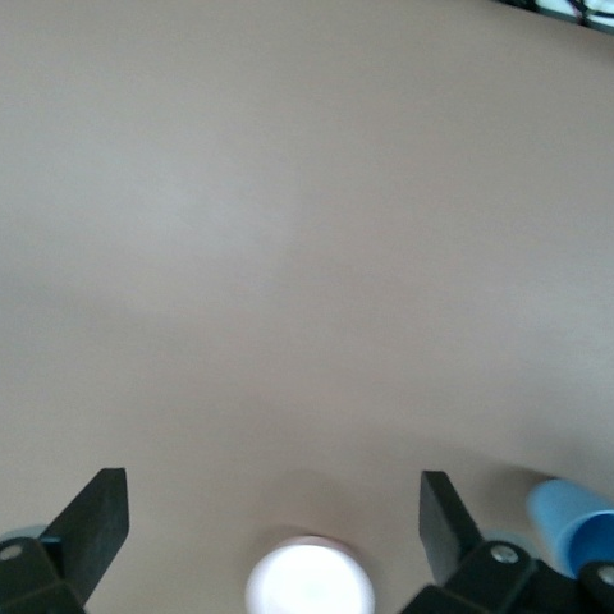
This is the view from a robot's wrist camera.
is the cup @ (574, 543) left of the jaws
True or false? false
how far do the fingers have to go forward to get to the cup @ (574, 543)
Use cm. Number only. 27.8
